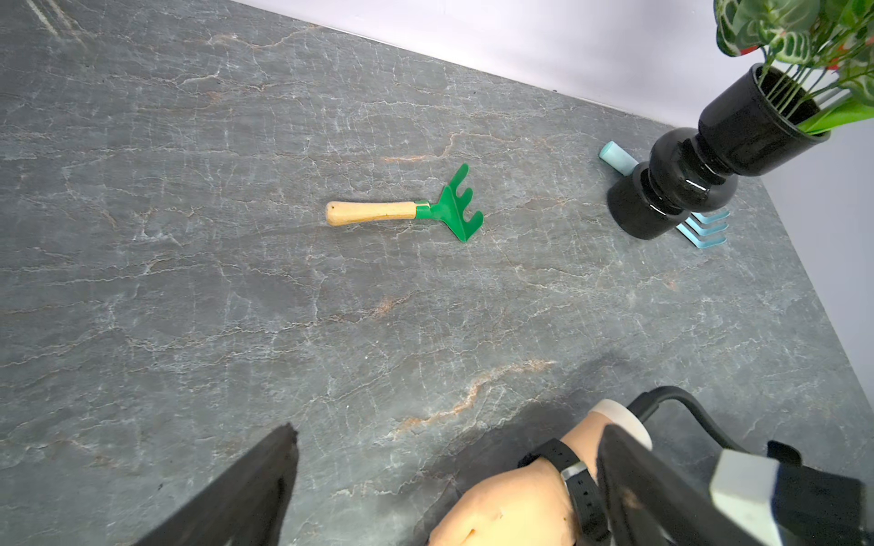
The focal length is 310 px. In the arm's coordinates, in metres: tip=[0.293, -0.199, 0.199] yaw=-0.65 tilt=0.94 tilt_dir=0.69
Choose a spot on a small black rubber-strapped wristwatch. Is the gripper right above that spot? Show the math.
Small black rubber-strapped wristwatch: at (553, 450)
Spot straight below the gripper: (376, 430)
Error right in the image ≈ 0.127 m
Error up in the image ≈ -0.012 m
Image right, in the arm's axes = (cos(yaw), sin(yaw)) = (cos(-0.65), sin(-0.65)) = (0.796, -0.605)
Image up, in the arm's axes = (-sin(yaw), cos(yaw)) = (0.605, 0.796)
Move = error right × image right + error up × image up = 0.127 × (0.796, -0.605) + (-0.012) × (0.605, 0.796) = (0.094, -0.086) m
Goal = tip + move = (0.293, -0.199) + (0.094, -0.086) = (0.387, -0.285) m
Length of the move = √(0.094² + (-0.086)²) = 0.127 m
Lined up (within 0.02 m)? 0.127 ≥ 0.02, so no
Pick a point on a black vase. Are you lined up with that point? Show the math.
Black vase: at (744, 141)
Spot straight below the gripper: (376, 430)
Error right in the image ≈ 0.316 m
Error up in the image ≈ 0.235 m
Image right, in the arm's axes = (cos(yaw), sin(yaw)) = (cos(-0.65), sin(-0.65)) = (0.796, -0.605)
Image up, in the arm's axes = (-sin(yaw), cos(yaw)) = (0.605, 0.796)
Move = error right × image right + error up × image up = 0.316 × (0.796, -0.605) + 0.235 × (0.605, 0.796) = (0.394, -0.004) m
Goal = tip + move = (0.293, -0.199) + (0.394, -0.004) = (0.687, -0.203) m
Length of the move = √(0.394² + (-0.004)²) = 0.394 m
Lined up (within 0.02 m)? 0.394 ≥ 0.02, so no
